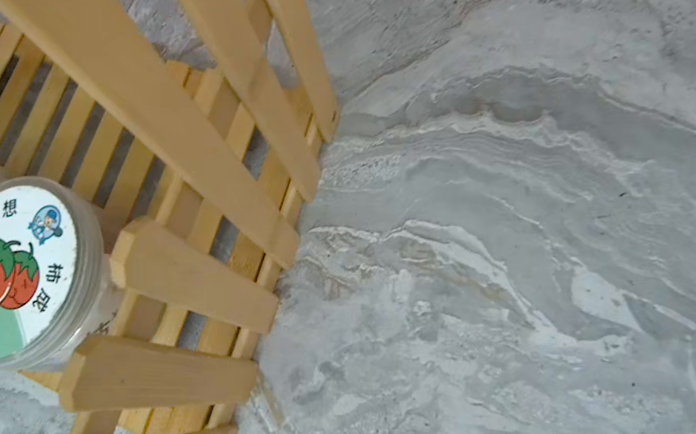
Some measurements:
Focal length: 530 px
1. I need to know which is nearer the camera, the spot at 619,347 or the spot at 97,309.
The spot at 97,309
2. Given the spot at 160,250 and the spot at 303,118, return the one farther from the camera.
The spot at 303,118
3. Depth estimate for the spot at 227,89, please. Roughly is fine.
205 millimetres
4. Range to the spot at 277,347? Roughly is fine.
315 millimetres
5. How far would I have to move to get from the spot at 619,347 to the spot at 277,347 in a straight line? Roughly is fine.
178 millimetres
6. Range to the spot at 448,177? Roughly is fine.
333 millimetres
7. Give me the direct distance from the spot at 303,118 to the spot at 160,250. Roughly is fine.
171 millimetres
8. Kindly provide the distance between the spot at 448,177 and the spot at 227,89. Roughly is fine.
168 millimetres
